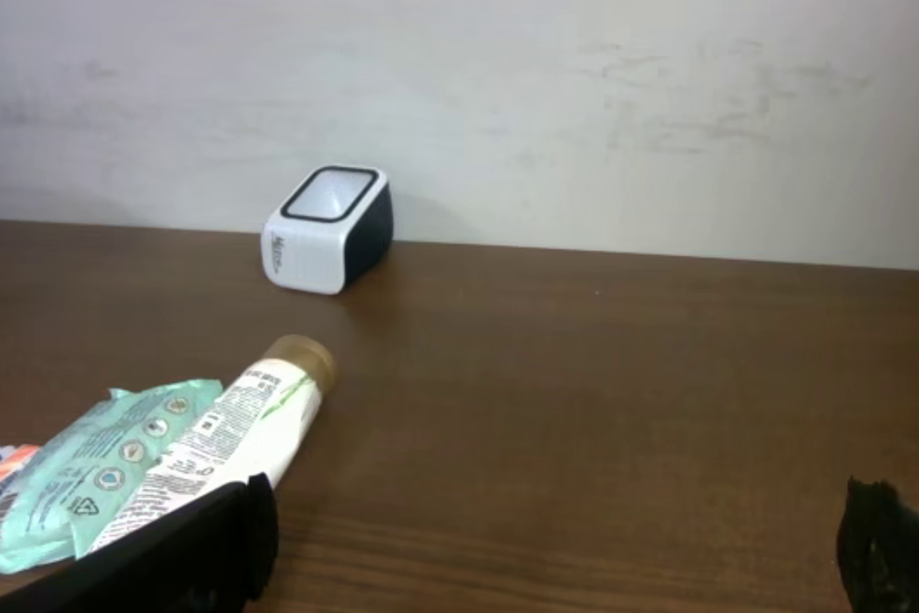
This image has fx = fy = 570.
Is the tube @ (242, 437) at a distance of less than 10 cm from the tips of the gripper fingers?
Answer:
no
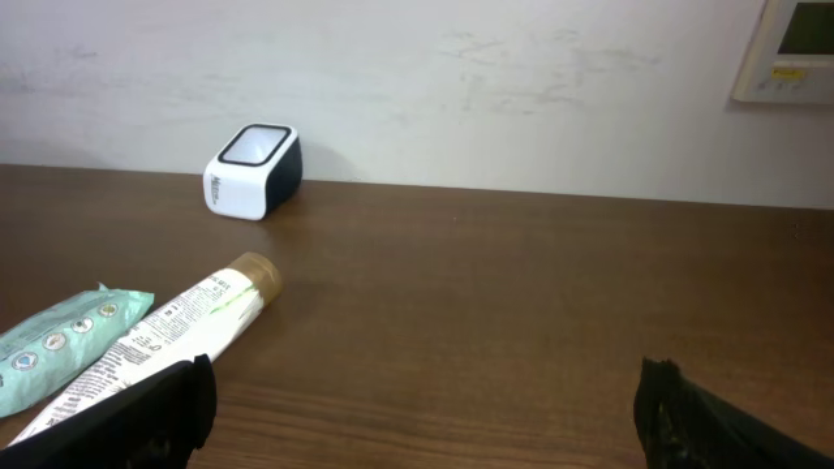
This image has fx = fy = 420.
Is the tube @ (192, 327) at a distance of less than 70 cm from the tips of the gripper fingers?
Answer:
yes
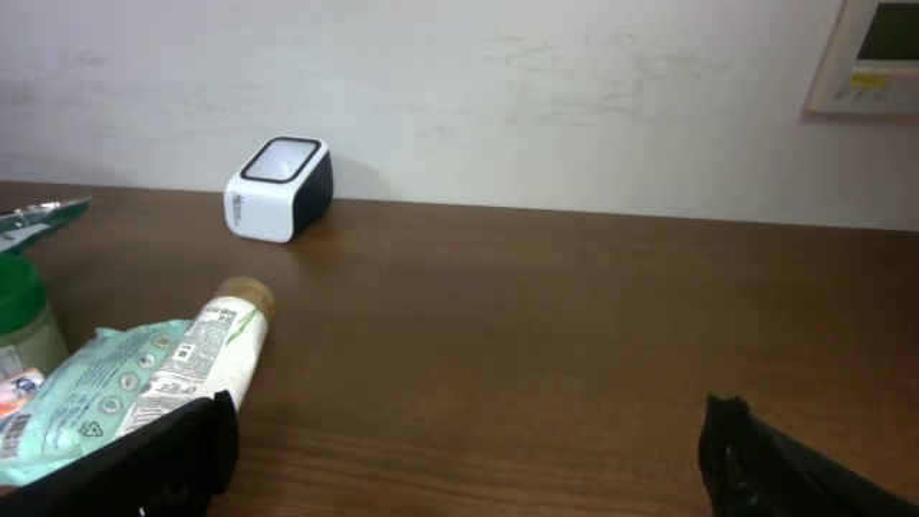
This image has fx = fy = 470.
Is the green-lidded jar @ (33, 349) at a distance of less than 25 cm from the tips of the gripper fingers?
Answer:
no
